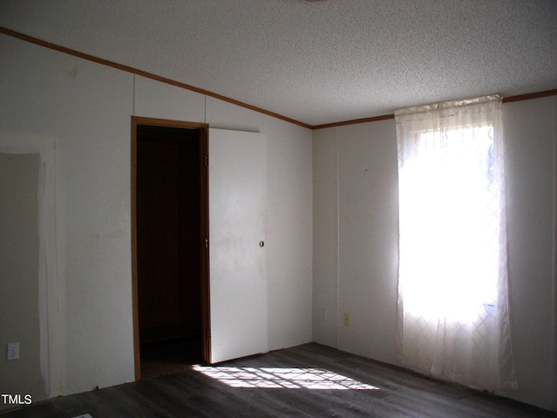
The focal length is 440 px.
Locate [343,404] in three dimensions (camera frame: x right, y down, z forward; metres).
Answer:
(0.48, 1.44, 3.26)

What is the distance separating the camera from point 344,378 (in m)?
3.80

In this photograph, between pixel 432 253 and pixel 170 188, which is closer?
pixel 432 253

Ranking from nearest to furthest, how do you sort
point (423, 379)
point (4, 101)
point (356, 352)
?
point (4, 101) < point (423, 379) < point (356, 352)

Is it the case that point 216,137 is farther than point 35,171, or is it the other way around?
point 216,137

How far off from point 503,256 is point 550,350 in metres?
0.73

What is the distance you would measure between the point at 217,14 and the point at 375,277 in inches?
112

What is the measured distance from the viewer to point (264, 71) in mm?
3483

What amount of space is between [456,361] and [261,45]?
2.92 metres

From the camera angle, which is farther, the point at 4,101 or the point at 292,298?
the point at 292,298

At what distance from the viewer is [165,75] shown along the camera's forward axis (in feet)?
12.5

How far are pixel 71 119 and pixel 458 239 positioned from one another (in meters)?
3.25

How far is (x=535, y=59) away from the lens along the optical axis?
2.75 meters

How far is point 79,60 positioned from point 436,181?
308 cm

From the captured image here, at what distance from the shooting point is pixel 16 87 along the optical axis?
3.20m

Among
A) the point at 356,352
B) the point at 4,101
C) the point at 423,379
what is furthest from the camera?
the point at 356,352

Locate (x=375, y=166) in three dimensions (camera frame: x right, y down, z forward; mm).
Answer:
(953, -421, 4343)

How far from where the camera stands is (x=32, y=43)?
10.7 feet

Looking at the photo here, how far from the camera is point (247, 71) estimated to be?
3528 mm

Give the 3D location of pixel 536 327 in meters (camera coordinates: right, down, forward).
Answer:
(1.92, 0.88, 3.27)

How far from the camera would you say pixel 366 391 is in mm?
3509

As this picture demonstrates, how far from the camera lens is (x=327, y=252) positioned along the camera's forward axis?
4816 mm

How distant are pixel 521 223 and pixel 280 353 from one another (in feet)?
8.38
